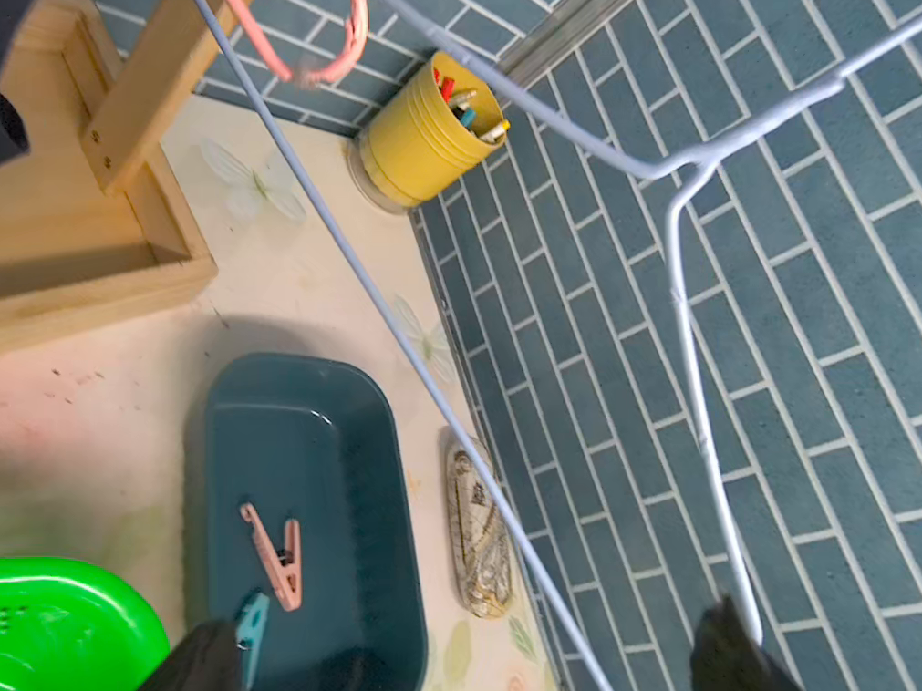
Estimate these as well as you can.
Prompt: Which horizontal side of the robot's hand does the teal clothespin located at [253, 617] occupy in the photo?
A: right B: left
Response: B

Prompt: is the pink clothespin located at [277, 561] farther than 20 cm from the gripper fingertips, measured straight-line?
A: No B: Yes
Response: B

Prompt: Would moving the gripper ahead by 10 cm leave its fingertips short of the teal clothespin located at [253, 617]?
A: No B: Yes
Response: B

